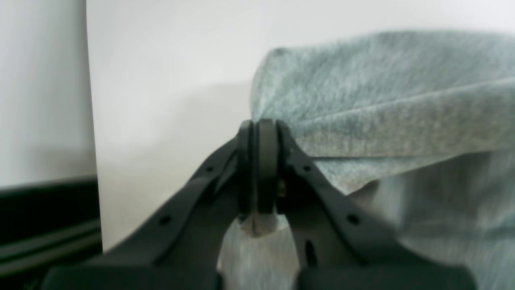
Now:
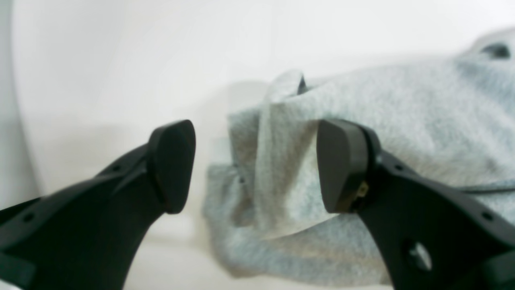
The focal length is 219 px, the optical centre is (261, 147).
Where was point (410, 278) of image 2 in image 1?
on the gripper
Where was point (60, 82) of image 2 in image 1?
[133, 49]
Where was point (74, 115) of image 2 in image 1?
[141, 77]
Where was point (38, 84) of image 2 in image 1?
[114, 52]
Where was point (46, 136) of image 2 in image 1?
[114, 98]
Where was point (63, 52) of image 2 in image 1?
[140, 22]
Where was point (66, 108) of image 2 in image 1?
[136, 71]
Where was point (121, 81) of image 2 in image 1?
[188, 44]
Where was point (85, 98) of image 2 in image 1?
[154, 61]
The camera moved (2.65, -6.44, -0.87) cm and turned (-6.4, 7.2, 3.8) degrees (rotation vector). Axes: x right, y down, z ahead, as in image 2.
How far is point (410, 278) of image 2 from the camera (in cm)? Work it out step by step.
Same point in image 1: it moves with the camera, so can't triangulate
Depth ≈ 6.4 cm
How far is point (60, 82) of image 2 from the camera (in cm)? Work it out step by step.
Same point in image 1: (133, 49)
Lens distortion: small
With the camera's turn undone = (133, 49) rotated by (6.4, -7.2, -3.8) degrees = (75, 18)
Disparity in y = 18 - 82 = -64 px
Pixels from centre = 18 - 147 = -129 px
Depth = (focal length · move down - pixels from centre · move ahead) / disparity = (219 · (-6.44) - (-129) · (-0.87)) / (-64) = (-1410.36 - 112.23) / (-64) = -1522.59 / (-64) = 23.8 cm
